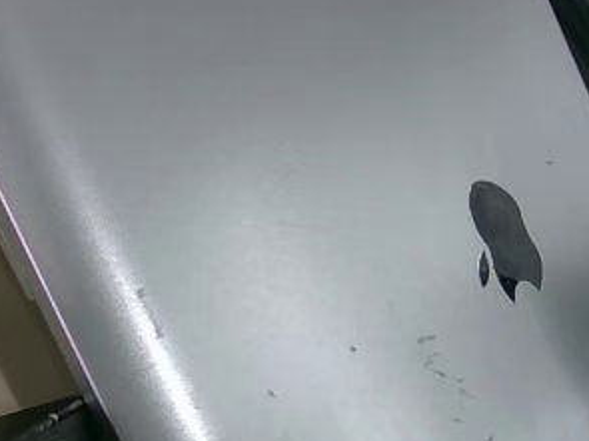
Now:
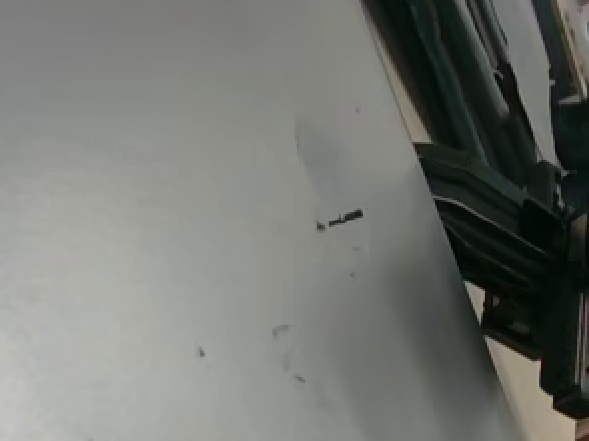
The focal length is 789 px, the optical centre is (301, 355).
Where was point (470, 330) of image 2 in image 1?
out of view
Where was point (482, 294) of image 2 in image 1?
out of view
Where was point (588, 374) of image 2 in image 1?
out of view
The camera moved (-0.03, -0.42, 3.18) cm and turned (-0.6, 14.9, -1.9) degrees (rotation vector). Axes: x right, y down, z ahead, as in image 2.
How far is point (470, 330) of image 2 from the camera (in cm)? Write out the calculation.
In image 1: out of view, so can't triangulate
Estimated depth ≈ 25.0 cm
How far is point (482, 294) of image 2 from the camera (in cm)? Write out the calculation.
In image 1: out of view, so can't triangulate
Estimated depth ≈ 28.4 cm
